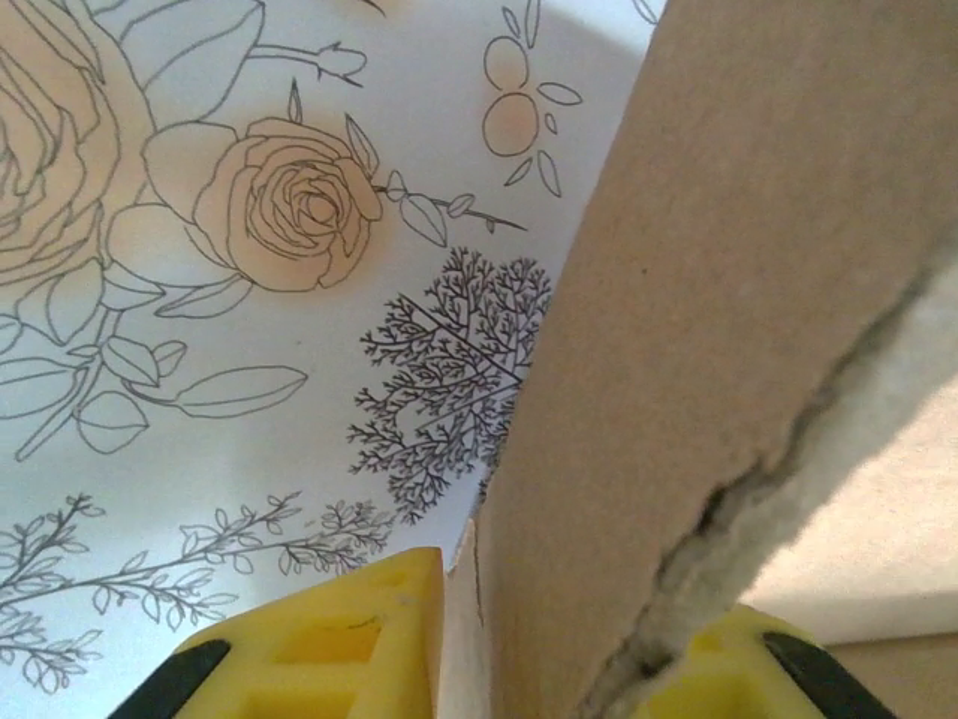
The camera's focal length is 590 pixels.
In camera coordinates, the flowered cloth at [226, 373] has a depth of 9.3cm.
The left/right gap between the gripper fingers and the flowered cloth at [226, 373] measures 4.3cm to the left.
